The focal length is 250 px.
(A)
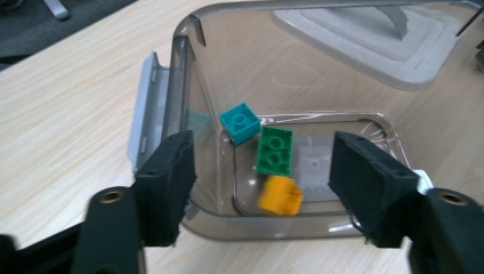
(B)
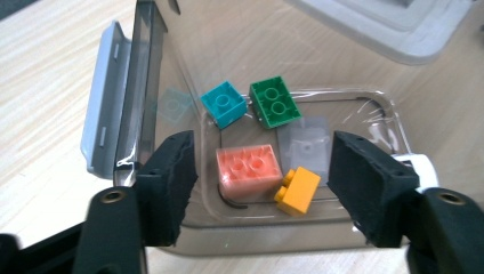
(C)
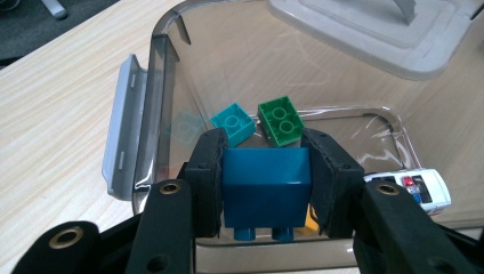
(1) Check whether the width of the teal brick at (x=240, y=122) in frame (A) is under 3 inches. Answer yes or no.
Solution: yes
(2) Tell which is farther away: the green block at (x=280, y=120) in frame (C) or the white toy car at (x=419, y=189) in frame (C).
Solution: the green block
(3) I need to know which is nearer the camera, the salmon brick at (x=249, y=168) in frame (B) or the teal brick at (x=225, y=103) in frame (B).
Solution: the salmon brick
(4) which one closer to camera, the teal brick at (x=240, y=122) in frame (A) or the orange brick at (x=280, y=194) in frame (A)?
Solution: the orange brick
